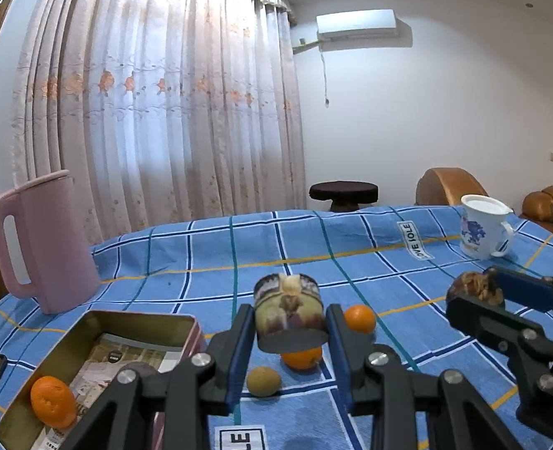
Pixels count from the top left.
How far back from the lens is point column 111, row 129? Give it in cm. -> Roughly 86.7 cm.
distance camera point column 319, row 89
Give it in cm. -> It's 235.7 cm away.
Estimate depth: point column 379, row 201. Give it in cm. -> Depth: 246.6 cm.
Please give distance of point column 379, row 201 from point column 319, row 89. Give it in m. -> ~1.322 m
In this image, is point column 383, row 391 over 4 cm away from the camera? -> Yes.
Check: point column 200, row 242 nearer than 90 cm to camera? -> Yes.
